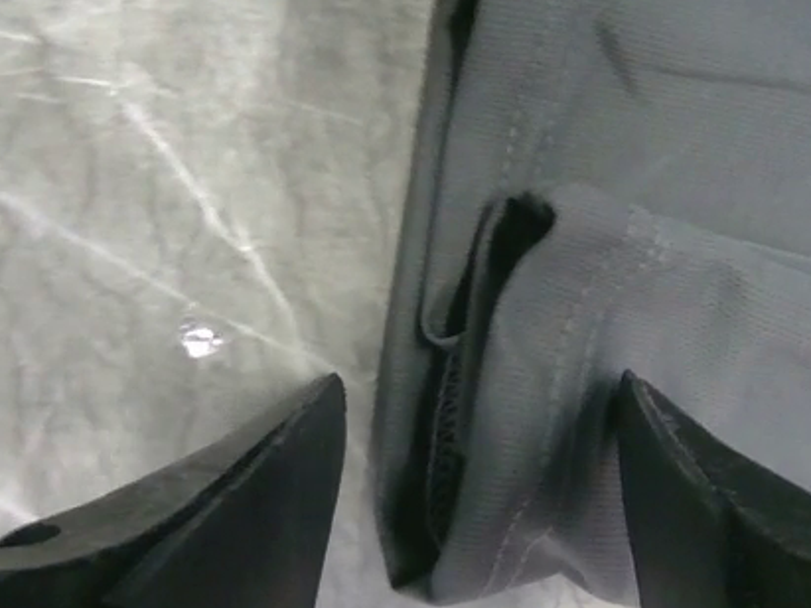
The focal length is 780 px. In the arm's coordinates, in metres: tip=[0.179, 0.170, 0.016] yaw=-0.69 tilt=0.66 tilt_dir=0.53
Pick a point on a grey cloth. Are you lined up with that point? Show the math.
Grey cloth: at (794, 76)
Spot straight below the gripper: (476, 394)
Gap right in the picture ~ 0.068 m
Gap up in the picture ~ 0.060 m
Picture right, in the arm's axes = (cos(yaw), sin(yaw)) = (cos(-0.69), sin(-0.69)) = (0.771, -0.637)
Picture up, in the arm's axes = (-sin(yaw), cos(yaw)) = (0.637, 0.771)
Move = gap right * picture right + gap up * picture up = 0.068 * (0.771, -0.637) + 0.060 * (0.637, 0.771) = (0.091, 0.003) m
Target = tip + move = (0.179, 0.170) + (0.091, 0.003) = (0.270, 0.173) m
Length of the move = sqrt(0.091**2 + 0.003**2) = 0.091 m
Lined up (within 0.02 m)? 0.091 >= 0.02, so no
